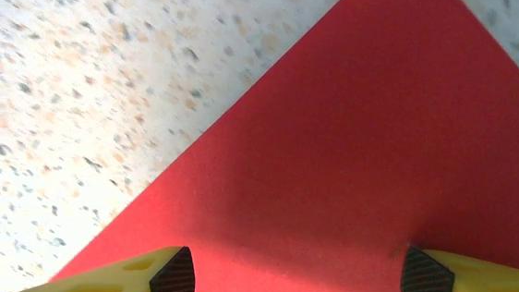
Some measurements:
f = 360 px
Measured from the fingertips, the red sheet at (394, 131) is 4.1 cm away.
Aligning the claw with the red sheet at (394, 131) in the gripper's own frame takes 2.2 cm right and 3.4 cm up.
